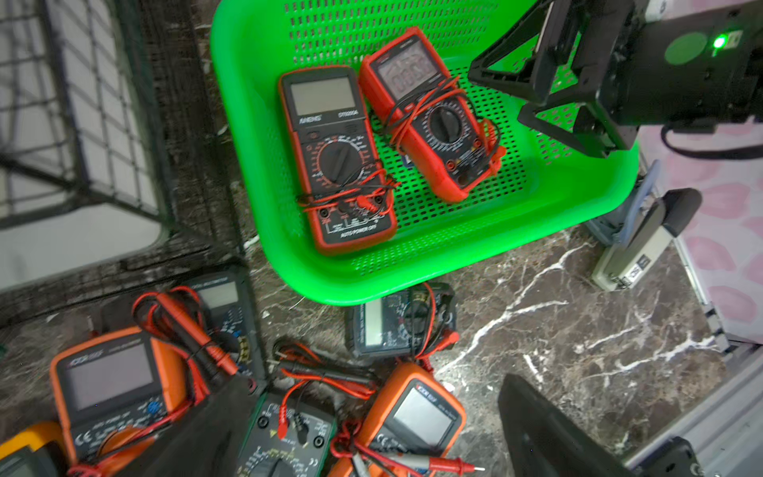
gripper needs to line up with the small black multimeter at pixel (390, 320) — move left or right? right
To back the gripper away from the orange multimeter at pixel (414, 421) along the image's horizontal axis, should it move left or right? left
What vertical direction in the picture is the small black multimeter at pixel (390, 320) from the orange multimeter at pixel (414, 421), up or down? up
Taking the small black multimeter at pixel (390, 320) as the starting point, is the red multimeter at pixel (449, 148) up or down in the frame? up
